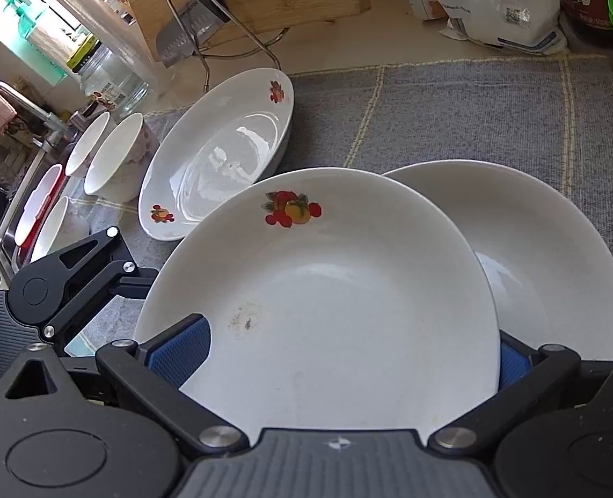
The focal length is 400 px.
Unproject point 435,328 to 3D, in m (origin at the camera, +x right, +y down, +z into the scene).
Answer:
(0.044, 0.028, 0.132)

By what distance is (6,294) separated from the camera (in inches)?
7.43

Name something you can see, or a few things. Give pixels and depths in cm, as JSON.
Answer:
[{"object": "knife", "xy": [208, 9], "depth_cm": 34.2}, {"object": "grey mat", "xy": [460, 112], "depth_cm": 23.2}]

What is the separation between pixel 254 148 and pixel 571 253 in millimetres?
261

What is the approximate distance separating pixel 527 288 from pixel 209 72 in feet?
1.399

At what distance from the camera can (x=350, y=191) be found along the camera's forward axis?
0.528ft

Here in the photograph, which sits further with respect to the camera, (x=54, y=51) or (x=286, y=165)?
(x=54, y=51)

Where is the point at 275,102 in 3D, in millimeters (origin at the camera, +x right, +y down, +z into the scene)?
(-29, -129, 334)

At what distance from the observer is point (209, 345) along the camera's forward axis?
0.453ft

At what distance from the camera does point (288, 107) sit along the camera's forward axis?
29.6 cm

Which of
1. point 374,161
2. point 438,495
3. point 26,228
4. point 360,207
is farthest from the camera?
point 26,228

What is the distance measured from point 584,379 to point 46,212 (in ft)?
2.724

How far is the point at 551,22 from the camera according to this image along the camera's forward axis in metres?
0.186

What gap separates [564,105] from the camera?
0.626ft

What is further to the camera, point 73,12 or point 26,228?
point 26,228

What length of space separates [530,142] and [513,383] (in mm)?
175

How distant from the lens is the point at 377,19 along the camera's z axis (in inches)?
13.29

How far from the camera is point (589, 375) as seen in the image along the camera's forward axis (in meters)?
0.073
